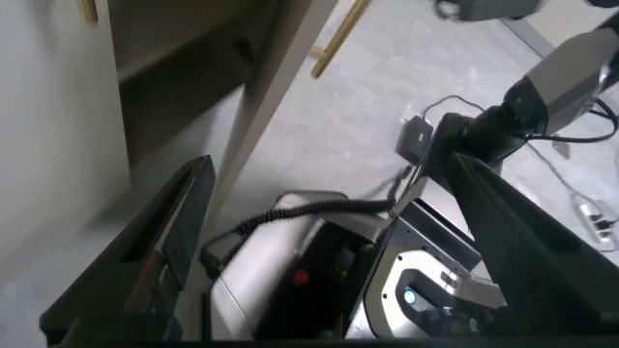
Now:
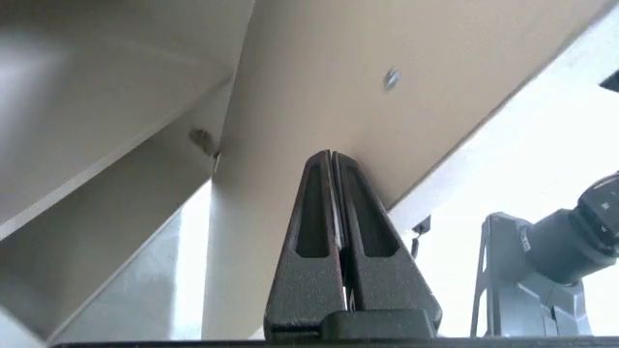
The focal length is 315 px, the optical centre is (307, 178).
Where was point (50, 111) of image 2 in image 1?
out of view
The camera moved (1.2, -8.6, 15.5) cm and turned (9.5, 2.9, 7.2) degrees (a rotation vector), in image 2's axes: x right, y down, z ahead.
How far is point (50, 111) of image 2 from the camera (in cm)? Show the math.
In image 1: out of view, so can't triangulate
Depth by eye ≈ 30.5 cm
